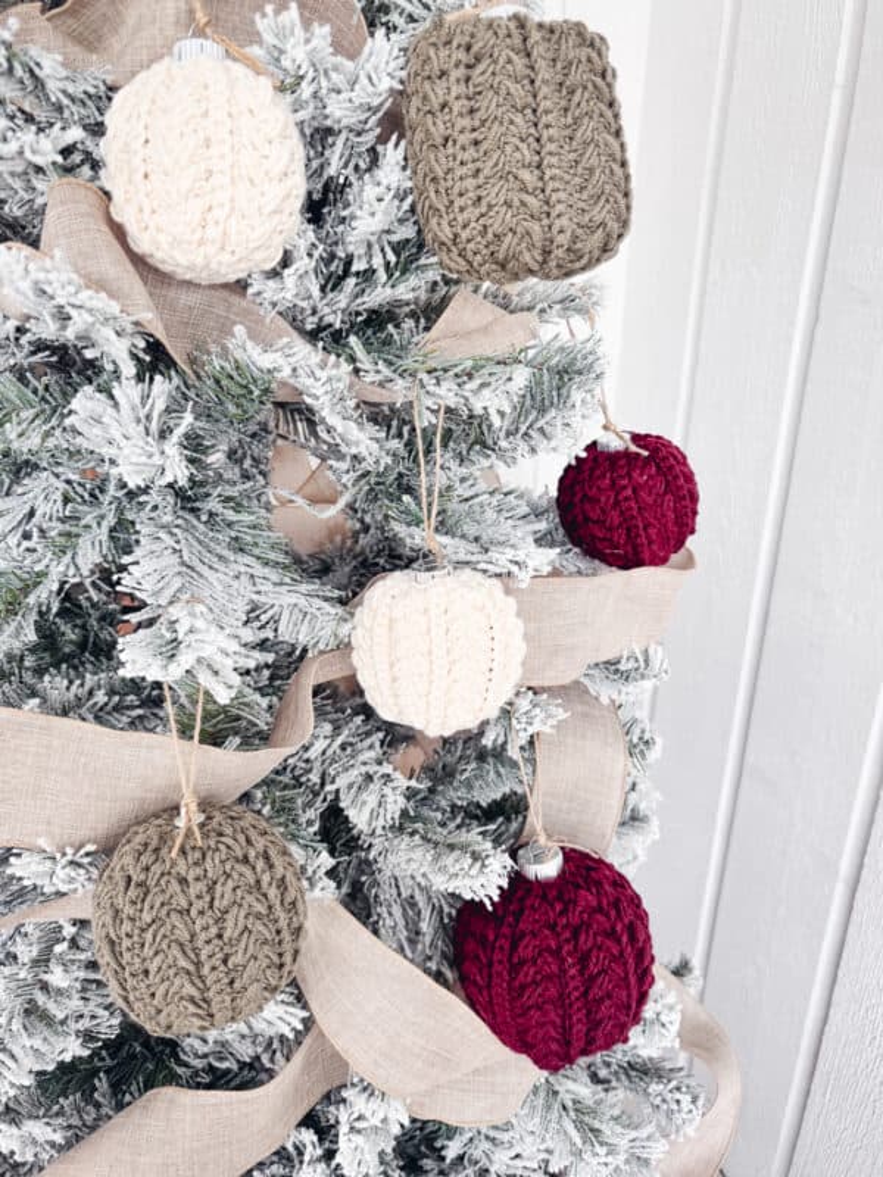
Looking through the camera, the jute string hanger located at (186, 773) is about 64 centimetres away.
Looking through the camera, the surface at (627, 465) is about 73 centimetres away.
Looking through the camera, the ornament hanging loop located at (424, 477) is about 67 centimetres away.
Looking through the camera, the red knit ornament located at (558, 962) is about 69 centimetres away.
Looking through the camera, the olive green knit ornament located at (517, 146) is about 58 centimetres away.
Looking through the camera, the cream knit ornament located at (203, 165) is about 57 centimetres away.
